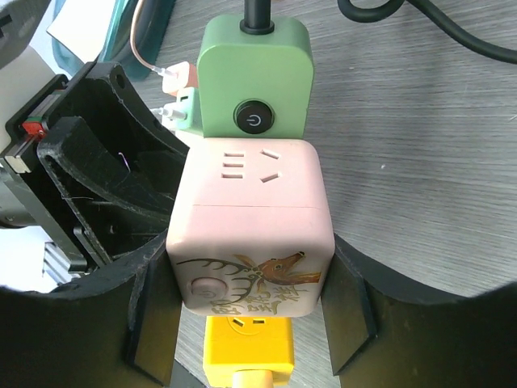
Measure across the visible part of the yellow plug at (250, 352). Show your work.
Real size ≈ 5.6 cm
Opposite edges: (204, 352), (293, 352)
Apparent size = 293 − 204 = 89 px
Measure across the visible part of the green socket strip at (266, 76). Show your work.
Real size ≈ 4.4 cm
Opposite edges: (198, 75), (312, 78)
Apparent size = √((312 − 198)² + (78 − 75)²) = 114 px
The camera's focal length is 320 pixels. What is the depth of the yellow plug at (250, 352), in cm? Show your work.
Depth = focal length × real size ÷ apparent size = 320 × 5.6 ÷ 89 = 20.1 cm
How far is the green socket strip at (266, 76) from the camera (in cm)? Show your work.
Depth = focal length × real size ÷ apparent size = 320 × 4.4 ÷ 114 = 12.4 cm
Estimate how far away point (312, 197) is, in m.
0.11
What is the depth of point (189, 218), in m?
0.10
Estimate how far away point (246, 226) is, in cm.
10.2
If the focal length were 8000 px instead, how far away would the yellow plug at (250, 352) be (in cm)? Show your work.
Depth = focal length × real size ÷ apparent size = 8000 × 5.6 ÷ 89 = 503.4 cm
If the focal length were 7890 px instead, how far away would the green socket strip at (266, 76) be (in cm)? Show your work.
Depth = focal length × real size ÷ apparent size = 7890 × 4.4 ÷ 114 = 304.5 cm
